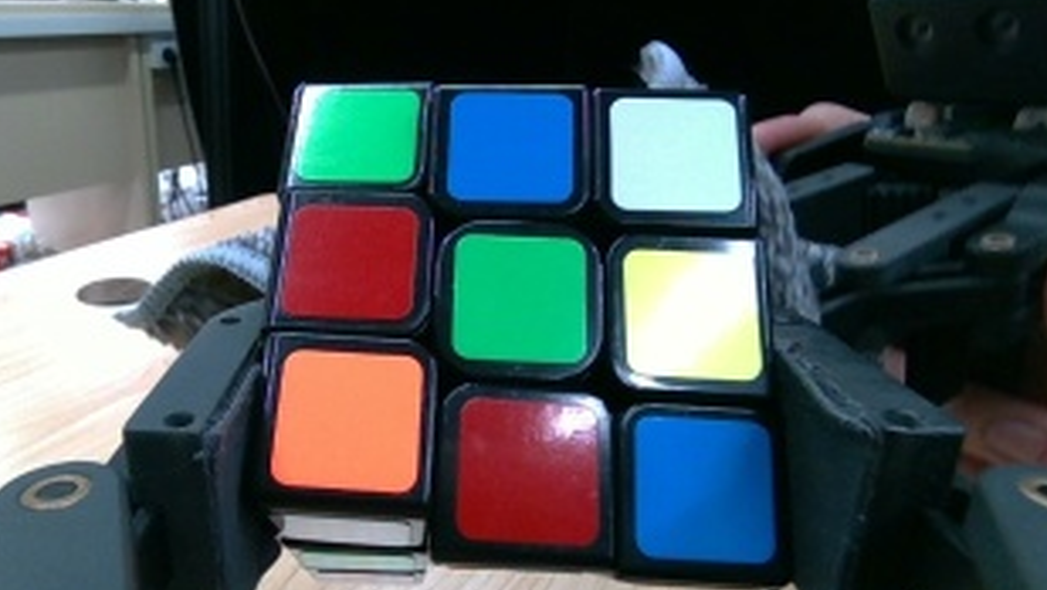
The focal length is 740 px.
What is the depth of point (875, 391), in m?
0.074
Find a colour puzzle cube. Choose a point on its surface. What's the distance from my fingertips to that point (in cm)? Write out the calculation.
Where the fingertips would meet: pixel (491, 352), depth ~ 11.2 cm
Colour puzzle cube: pixel (520, 422), depth ~ 8.4 cm
Ahead = object depth - fingertip depth = 8.4 - 11.2 = -2.8 cm
Right of the fingertips ~ 0.1 cm
Down from the fingertips ~ 0.8 cm
Straight-line distance = sqrt(ahead**2 + right**2 + down**2) = sqrt((-2.8)**2 + 0.1**2 + 0.8**2) = 2.9 cm
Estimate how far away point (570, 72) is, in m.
1.177
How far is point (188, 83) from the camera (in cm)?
153.2
